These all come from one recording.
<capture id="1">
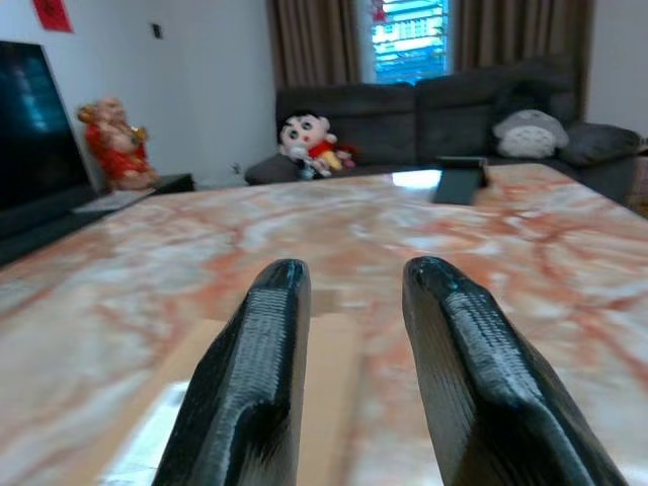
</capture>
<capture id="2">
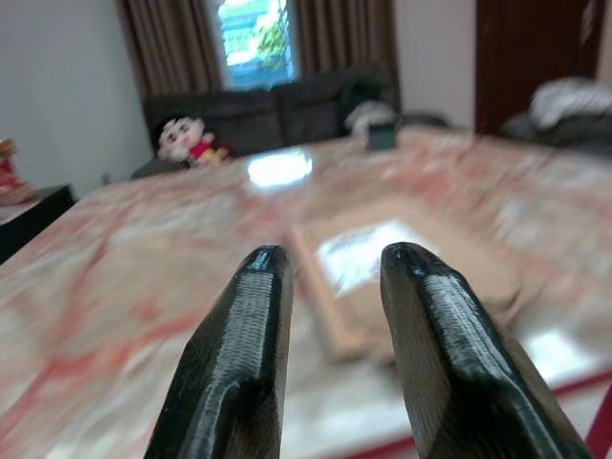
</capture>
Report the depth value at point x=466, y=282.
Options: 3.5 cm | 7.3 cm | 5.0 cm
7.3 cm
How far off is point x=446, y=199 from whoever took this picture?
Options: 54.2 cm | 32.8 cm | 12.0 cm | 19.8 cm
54.2 cm
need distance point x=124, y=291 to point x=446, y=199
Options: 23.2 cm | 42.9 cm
42.9 cm
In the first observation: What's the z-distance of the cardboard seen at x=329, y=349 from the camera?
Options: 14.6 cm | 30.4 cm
30.4 cm
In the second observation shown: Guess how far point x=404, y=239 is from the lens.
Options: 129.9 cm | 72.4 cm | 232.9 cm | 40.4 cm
40.4 cm
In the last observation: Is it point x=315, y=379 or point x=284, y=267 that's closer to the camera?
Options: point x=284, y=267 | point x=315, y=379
point x=284, y=267
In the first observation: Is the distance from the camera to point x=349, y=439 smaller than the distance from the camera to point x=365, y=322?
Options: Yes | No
Yes
